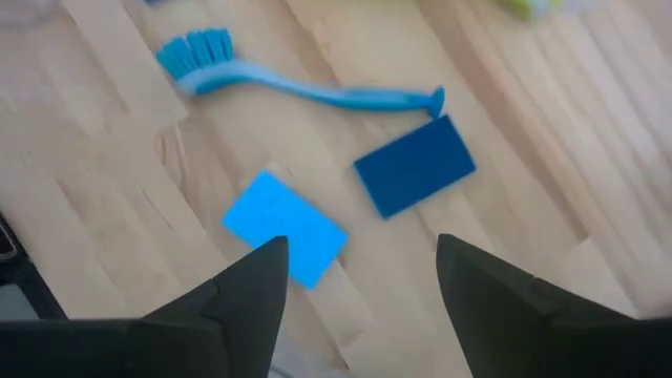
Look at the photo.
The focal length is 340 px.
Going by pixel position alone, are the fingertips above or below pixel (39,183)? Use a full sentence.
The fingertips appear below pixel (39,183) in the photo.
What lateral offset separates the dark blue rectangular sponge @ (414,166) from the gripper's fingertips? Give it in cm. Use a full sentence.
Compared with the fingertips, the dark blue rectangular sponge @ (414,166) sits off to the side by 6.6 cm right.
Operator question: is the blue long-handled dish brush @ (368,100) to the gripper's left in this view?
nope
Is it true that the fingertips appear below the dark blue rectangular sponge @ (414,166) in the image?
Yep.
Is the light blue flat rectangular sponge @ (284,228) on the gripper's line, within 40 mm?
nope
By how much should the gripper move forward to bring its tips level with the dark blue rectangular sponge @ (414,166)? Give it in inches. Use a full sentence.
Looking down the gripper's axis, the fingertips are behind the dark blue rectangular sponge @ (414,166) by 8.5 in.
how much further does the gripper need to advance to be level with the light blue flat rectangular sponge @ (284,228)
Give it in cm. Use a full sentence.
Measured along the approach axis, the fingertips are short of the light blue flat rectangular sponge @ (284,228) by 18.6 cm.
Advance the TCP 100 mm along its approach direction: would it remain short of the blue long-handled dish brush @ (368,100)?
yep
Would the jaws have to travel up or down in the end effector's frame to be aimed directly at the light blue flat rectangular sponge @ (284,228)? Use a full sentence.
To aim directly at the light blue flat rectangular sponge @ (284,228), the end effector must shift, in its own frame, down.
